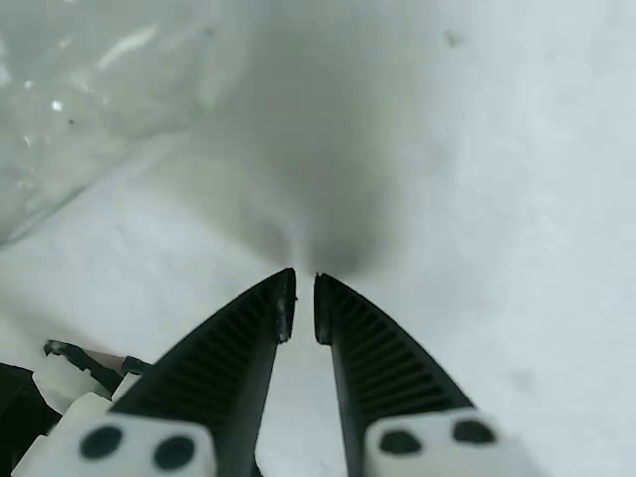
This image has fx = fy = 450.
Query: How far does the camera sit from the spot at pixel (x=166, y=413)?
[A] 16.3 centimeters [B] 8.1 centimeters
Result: [B]
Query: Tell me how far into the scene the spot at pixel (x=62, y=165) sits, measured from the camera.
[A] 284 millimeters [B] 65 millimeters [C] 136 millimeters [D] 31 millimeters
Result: [C]
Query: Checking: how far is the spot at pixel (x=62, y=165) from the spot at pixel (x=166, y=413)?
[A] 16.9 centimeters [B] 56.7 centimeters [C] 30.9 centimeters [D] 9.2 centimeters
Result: [D]
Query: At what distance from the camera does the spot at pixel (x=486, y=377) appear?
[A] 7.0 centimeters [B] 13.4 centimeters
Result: [B]
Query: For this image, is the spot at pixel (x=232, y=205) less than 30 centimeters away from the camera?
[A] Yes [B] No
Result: [A]
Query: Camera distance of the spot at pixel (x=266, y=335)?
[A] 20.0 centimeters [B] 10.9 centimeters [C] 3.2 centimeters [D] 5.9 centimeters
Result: [B]
